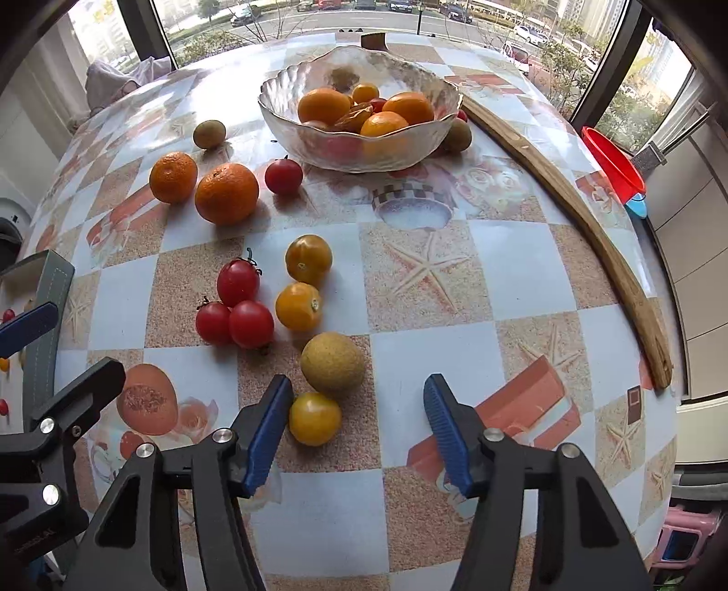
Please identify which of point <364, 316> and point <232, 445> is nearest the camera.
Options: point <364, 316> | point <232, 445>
point <232, 445>
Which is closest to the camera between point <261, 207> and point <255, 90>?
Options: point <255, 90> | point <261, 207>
point <261, 207>
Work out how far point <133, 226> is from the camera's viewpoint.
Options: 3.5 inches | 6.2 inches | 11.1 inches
6.2 inches
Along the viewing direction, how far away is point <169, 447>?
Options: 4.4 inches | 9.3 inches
4.4 inches
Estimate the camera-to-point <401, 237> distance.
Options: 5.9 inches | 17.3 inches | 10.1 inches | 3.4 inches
5.9 inches
